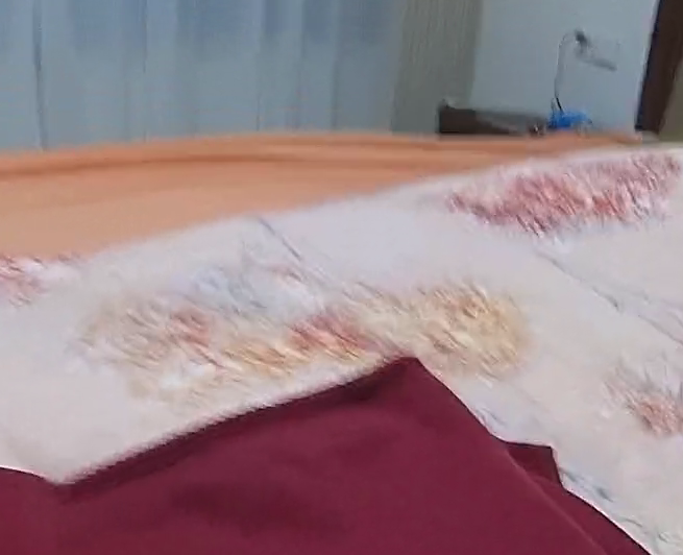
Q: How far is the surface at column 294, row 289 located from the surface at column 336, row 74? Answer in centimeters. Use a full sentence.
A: A straight line from the surface at column 294, row 289 to the surface at column 336, row 74 would be 231.1 centimeters long.
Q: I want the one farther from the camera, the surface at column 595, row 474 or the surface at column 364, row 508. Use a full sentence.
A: Given the surface at column 595, row 474 and the surface at column 364, row 508, the farther one from the lens is the surface at column 595, row 474.
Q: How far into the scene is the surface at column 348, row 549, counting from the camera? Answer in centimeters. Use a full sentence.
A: The surface at column 348, row 549 has a depth from the camera of 28.0 centimeters.
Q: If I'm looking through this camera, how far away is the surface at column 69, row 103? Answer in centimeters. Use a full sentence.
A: The surface at column 69, row 103 sits 232.9 centimeters from the camera.
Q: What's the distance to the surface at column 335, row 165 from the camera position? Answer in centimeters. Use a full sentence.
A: From the viewpoint of this photo, the surface at column 335, row 165 is 119.9 centimeters away.
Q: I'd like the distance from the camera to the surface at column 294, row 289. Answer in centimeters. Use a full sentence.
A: The depth at the surface at column 294, row 289 is 50.0 centimeters.
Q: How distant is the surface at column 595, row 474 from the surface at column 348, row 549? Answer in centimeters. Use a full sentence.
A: The real-world distance between the surface at column 348, row 549 and the surface at column 595, row 474 is approximately 15.0 centimeters.
